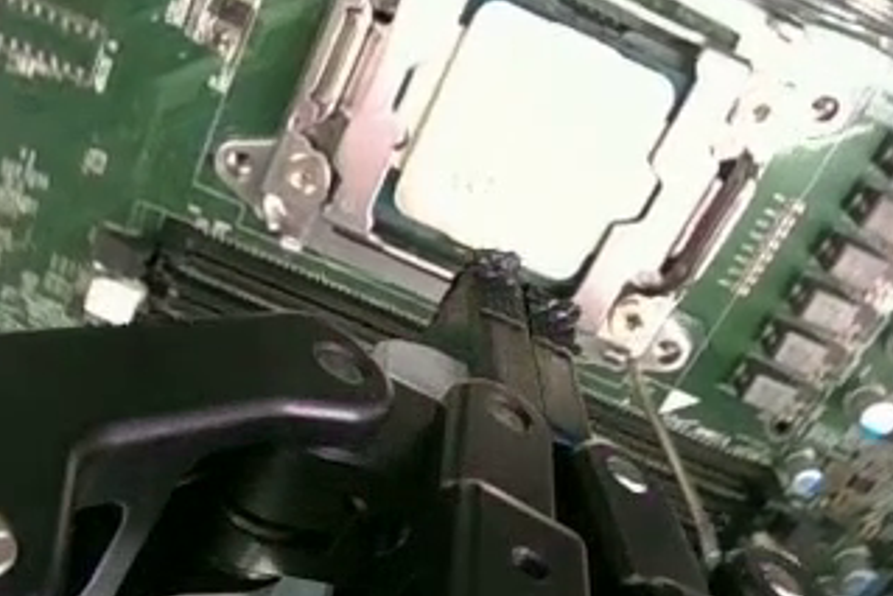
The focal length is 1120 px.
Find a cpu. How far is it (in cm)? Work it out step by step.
Pixel: (544, 138)
Edge pixels: (438, 98), (648, 197)
Span in the image = √((648 − 438)² + (197 − 98)²) = 232 px
Real span ≈ 4.3 cm
Depth = focal length × real span / span in the image = 1120 × 4.3 / 232 = 20.8 cm
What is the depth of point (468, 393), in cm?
12.0
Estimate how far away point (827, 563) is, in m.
0.256
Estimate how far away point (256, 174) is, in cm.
21.2
